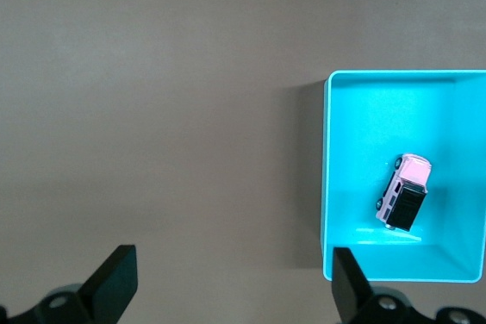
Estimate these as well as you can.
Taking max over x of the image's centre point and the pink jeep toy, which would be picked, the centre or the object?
The object
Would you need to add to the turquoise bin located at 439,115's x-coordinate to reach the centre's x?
No
